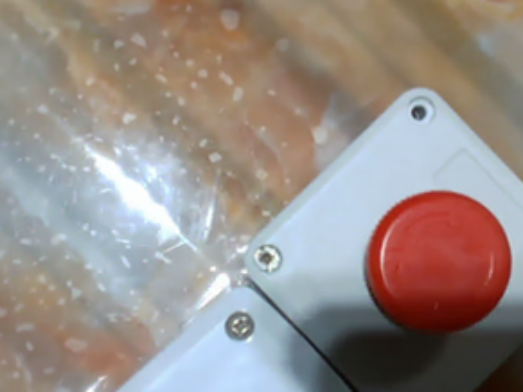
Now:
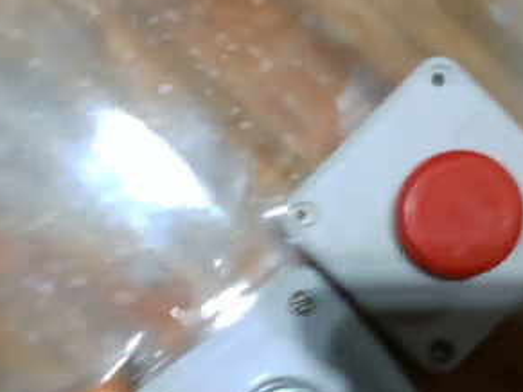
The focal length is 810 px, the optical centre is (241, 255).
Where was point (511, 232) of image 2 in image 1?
[496, 283]
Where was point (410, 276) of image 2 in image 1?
[385, 325]
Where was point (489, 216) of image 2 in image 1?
[472, 265]
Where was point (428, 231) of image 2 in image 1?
[404, 280]
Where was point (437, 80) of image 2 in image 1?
[418, 113]
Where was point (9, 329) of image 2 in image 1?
out of view
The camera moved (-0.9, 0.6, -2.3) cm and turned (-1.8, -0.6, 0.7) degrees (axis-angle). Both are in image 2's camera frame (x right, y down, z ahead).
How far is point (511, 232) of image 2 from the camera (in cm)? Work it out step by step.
In image 1: (496, 283)
Lens distortion: small
Corrected for the turn = (496, 283) rotated by (1.8, 0.6, -0.7) degrees = (505, 254)
Parallax in y = 254 - 232 = 22 px
Pixels from centre = 254 - 255 = -1 px
Depth = (focal length · move down - pixels from centre · move ahead) / parallax = (810 · 0.6 - (-1) · (-2.3)) / 22 = (486 - 2.3) / 22 = 483.7 / 22 = 22.0 cm
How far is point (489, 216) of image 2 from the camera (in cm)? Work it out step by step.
In image 1: (472, 265)
Lens distortion: small
Corrected for the turn = (472, 265) rotated by (1.8, 0.6, -0.7) degrees = (481, 237)
Parallax in y = 237 - 216 = 21 px
Pixels from centre = 237 - 255 = -18 px
Depth = (focal length · move down - pixels from centre · move ahead) / parallax = (810 · 0.6 - (-18) · (-2.3)) / 21 = (486 - 41.4) / 21 = 444.6 / 21 = 21.2 cm
